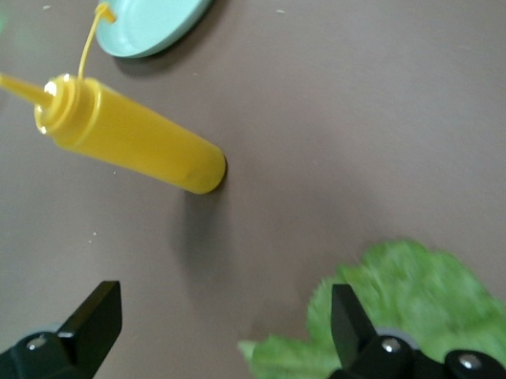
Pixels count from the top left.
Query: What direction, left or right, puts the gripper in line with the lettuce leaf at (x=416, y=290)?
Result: right
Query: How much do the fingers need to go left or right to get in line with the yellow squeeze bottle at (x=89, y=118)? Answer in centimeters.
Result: left by 8.6 centimeters
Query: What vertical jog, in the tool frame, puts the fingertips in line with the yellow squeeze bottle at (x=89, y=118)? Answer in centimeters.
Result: up by 7.6 centimeters
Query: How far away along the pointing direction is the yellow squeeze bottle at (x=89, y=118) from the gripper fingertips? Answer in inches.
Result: about 2.5 inches
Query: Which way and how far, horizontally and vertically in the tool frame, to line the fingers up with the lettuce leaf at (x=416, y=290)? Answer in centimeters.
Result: right by 10.6 centimeters, then down by 2.4 centimeters
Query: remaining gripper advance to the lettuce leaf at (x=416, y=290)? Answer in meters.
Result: about 0.048 meters
